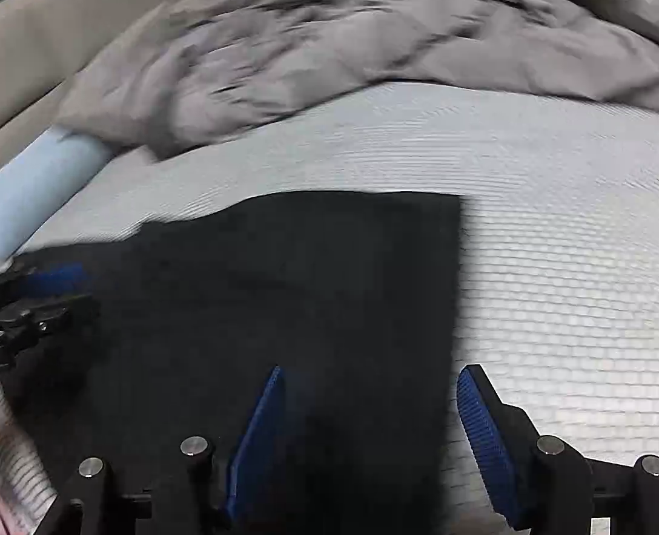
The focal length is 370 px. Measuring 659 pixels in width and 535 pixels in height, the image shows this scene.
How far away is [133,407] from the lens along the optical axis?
17.8 cm

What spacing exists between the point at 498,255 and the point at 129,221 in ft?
1.416

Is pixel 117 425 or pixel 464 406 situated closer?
pixel 464 406

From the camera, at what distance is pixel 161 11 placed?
0.711m

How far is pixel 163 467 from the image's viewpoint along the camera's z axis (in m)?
0.066

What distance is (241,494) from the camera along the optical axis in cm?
6.6

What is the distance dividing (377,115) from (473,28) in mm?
222

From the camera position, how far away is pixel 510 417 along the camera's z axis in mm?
79

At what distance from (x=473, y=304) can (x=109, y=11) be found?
5.888ft

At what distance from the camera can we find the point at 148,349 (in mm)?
205

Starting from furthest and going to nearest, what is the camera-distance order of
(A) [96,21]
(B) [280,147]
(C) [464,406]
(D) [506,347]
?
(A) [96,21], (B) [280,147], (D) [506,347], (C) [464,406]

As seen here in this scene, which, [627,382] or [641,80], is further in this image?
[641,80]

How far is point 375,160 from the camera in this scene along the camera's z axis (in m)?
0.352

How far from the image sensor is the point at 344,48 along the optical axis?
1.681ft

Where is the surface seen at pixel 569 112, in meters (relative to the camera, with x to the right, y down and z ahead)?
(0.270, -0.182, 0.336)

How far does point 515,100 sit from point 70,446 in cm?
53.7

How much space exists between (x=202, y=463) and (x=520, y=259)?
0.205 metres

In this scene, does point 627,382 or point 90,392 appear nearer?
point 627,382

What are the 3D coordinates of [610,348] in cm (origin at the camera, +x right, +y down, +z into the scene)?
(14.2, 4.1, 14.7)

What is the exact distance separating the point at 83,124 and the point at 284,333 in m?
0.804

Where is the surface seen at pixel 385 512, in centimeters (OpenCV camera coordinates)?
(2.0, 9.4, 12.0)

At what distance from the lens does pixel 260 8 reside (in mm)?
650

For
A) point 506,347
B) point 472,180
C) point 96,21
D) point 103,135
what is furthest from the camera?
point 96,21
